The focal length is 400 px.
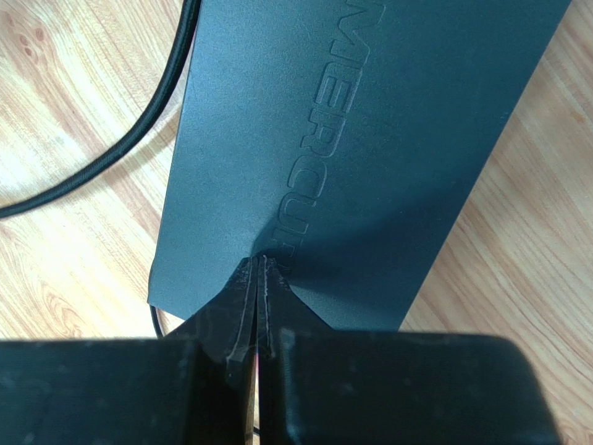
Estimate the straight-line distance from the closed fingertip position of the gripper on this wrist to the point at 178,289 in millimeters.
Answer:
40

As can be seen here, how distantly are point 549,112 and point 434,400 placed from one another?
0.448 ft

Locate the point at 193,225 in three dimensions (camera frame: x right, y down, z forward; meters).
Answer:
(-0.041, 0.001, 0.152)

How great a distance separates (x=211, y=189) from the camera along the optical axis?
5.73 inches

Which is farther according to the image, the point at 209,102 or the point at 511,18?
the point at 209,102

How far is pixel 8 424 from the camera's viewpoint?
28 mm

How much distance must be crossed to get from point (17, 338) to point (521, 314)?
11.46 inches

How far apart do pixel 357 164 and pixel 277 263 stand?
0.047m

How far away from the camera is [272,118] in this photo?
0.431 feet

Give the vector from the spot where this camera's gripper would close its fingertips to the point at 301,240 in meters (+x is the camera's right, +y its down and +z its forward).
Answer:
(0.017, -0.010, -0.006)

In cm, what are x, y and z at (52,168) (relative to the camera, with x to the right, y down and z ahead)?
(-12.9, -2.8, 19.7)

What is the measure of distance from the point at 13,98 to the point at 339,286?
0.187 meters

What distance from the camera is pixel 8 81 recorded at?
187 millimetres

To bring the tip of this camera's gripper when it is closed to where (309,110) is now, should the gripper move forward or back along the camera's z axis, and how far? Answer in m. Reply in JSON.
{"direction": "back", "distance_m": 0.021}

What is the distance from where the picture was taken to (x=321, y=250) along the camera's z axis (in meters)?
0.143

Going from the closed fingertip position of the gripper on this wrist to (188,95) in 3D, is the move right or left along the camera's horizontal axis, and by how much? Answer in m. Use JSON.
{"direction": "left", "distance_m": 0.023}

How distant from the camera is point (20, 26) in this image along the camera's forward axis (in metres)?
0.175

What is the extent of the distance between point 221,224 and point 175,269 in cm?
3.1

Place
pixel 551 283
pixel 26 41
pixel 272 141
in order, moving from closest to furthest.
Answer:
pixel 272 141 < pixel 551 283 < pixel 26 41

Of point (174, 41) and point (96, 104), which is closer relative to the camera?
point (174, 41)

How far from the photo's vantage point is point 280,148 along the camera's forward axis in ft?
0.440

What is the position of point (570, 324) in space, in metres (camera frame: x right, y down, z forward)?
(0.101, 0.038, 0.157)

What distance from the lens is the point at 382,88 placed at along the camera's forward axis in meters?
0.121

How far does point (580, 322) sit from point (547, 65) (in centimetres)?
9.3

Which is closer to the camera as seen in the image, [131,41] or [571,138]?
[571,138]

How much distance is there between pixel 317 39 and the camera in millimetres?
120

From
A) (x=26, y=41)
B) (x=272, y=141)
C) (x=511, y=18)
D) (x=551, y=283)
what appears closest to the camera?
(x=511, y=18)
